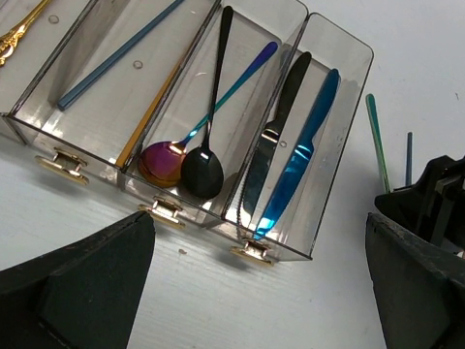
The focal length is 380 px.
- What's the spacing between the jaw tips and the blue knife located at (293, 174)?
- 23.5 centimeters
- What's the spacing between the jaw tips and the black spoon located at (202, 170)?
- 19.3 centimeters
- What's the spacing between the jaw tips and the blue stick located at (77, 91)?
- 25.4 centimeters
